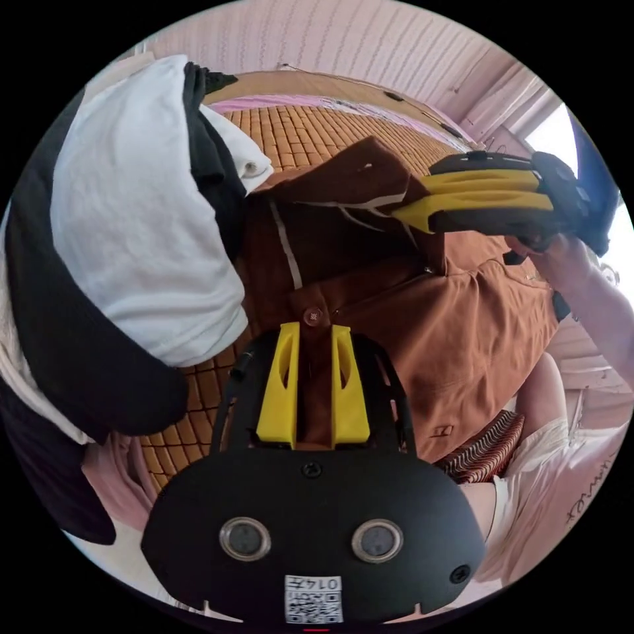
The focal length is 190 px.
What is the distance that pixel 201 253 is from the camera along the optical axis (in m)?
0.082

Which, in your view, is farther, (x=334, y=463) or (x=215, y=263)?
(x=215, y=263)

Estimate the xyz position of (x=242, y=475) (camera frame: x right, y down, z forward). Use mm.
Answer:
(-23, 46, 42)

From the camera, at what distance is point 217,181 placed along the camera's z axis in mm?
108

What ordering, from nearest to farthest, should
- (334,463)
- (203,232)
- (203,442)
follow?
1. (334,463)
2. (203,232)
3. (203,442)

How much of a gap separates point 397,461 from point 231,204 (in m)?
0.192

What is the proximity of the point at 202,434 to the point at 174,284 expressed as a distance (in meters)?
0.167

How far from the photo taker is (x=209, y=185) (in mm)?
104

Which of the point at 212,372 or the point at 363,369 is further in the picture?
the point at 212,372

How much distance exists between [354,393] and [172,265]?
107 mm

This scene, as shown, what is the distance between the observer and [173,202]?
60 mm

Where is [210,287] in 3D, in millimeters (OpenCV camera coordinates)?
(-61, -20, 93)

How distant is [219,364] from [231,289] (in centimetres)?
10.2

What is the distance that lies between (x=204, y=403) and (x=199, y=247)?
0.158 metres

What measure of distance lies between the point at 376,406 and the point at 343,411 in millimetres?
14

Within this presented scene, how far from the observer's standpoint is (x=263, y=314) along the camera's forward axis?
16.8cm

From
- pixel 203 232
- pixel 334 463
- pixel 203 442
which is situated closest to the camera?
pixel 334 463

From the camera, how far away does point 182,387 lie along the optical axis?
8.8 cm

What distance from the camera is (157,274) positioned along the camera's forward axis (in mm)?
69

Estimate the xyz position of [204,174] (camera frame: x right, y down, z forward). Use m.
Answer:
(-0.086, -0.111, 0.096)

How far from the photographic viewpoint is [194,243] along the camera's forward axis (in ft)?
0.252

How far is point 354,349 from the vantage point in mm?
100
